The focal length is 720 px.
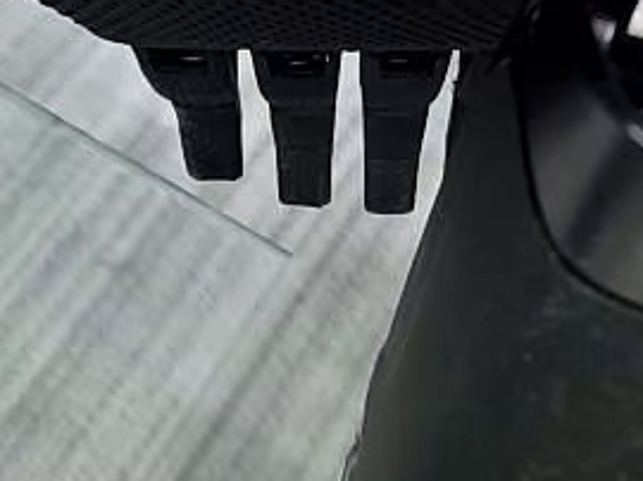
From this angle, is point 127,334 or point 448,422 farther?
point 127,334

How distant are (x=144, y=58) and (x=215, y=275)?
0.437 metres

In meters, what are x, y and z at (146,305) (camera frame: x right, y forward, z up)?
(-0.131, 0.555, -0.048)

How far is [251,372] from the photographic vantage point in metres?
0.548

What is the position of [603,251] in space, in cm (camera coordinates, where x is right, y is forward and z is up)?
(2.4, 5.9, -0.1)

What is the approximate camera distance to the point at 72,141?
1.922 ft

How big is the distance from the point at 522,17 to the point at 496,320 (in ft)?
0.099

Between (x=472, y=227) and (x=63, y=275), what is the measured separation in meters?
0.530

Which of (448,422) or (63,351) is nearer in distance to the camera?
(448,422)

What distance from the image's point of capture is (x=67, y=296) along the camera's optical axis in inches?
21.77

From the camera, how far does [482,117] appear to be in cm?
7.0

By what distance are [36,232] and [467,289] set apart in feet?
1.783

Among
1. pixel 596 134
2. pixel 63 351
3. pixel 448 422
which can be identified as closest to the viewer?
pixel 596 134

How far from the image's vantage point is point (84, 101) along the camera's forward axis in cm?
59.5

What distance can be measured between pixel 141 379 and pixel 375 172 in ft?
1.319

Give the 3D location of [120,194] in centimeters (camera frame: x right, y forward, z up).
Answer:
(-15.8, 57.7, 3.8)

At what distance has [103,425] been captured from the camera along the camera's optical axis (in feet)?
1.745

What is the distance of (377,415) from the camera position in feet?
0.317

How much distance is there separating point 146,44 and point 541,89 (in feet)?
0.165

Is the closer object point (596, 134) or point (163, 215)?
point (596, 134)

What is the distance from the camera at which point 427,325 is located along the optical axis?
0.081 meters

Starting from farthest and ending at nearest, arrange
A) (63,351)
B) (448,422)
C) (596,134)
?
(63,351) → (448,422) → (596,134)

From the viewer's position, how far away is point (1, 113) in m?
0.588
